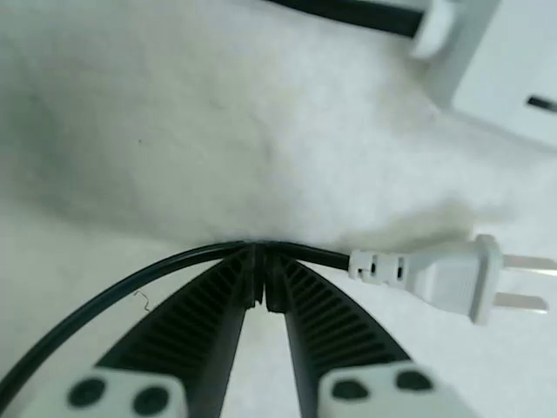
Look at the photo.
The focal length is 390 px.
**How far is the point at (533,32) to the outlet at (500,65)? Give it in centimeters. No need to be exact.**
approximately 1 cm

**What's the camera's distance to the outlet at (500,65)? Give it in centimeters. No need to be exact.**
approximately 10 cm

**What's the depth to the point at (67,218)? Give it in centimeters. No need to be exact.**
approximately 14 cm

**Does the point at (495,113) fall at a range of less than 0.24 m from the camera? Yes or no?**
yes

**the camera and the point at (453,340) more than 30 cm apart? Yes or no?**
no

